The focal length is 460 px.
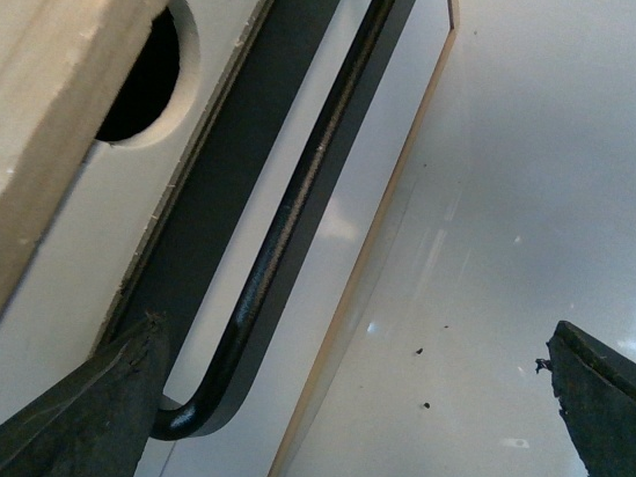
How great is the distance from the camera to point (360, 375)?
0.264 metres

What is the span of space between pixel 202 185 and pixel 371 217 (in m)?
0.158

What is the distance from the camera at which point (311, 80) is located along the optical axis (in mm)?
149

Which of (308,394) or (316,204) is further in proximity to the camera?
(308,394)

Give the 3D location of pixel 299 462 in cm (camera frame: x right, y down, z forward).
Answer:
(-1.1, 12.7, 26.2)

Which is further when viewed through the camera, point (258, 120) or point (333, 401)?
point (333, 401)

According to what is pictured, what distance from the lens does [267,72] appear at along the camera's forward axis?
0.132 m

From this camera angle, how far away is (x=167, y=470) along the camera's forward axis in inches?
6.25

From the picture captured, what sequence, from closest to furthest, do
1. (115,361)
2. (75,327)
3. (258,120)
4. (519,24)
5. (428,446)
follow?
(115,361) → (75,327) → (258,120) → (428,446) → (519,24)

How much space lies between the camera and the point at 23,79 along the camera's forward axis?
0.094m

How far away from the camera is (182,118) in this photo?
0.383ft

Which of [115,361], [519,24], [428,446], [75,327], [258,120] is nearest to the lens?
[115,361]

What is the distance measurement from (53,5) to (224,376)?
0.090 meters

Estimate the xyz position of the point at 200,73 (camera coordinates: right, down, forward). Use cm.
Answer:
(-3.0, -4.2, 11.8)

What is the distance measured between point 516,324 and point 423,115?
5.58 inches

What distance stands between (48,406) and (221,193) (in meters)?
0.071

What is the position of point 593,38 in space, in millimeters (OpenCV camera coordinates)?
(168, -122, 280)

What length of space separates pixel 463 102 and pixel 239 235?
0.214 meters

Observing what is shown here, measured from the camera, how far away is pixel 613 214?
246 millimetres

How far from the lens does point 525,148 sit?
0.273 meters

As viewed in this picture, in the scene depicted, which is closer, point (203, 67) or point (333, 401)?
point (203, 67)

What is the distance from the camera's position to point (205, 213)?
0.411 feet

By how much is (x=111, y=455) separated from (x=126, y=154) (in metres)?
0.063
